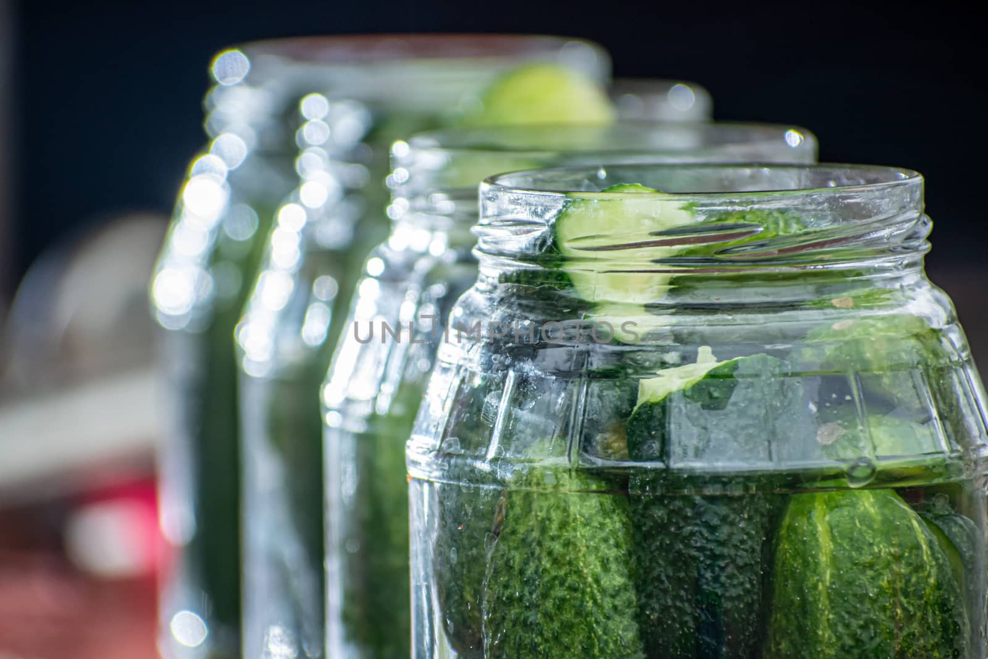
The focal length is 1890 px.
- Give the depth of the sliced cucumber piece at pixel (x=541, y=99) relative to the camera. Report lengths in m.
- About 0.429 m from the camera.
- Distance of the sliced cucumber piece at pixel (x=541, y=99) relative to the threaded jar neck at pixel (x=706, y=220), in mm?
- It comes to 134 mm.
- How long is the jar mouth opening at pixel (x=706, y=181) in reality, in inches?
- 3.1 in or so.
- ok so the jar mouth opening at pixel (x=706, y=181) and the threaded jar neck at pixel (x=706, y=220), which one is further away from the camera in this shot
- I'd go with the jar mouth opening.
